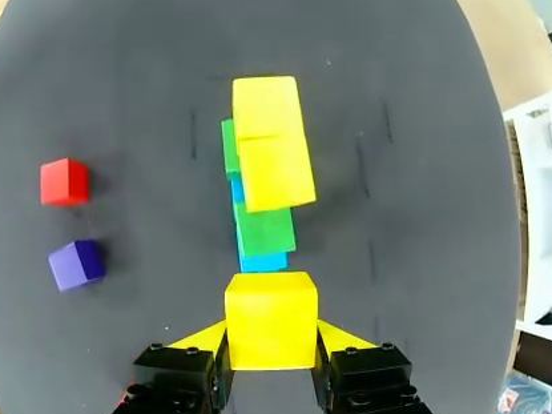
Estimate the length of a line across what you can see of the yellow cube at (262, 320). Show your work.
Physical size ≈ 2.8 cm
Edge pixels: (226, 320), (315, 320)
Apparent size = 315 − 226 = 89 px
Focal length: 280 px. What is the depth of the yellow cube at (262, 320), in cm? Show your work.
Distance from the camera = focal length × physical size ÷ apparent size = 280 × 2.8 ÷ 89 = 8.8 cm
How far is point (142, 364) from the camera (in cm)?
6.2
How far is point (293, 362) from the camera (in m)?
0.085
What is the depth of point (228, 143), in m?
0.146
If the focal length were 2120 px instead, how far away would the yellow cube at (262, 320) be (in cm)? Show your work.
Distance from the camera = focal length × physical size ÷ apparent size = 2120 × 2.8 ÷ 89 = 66.7 cm
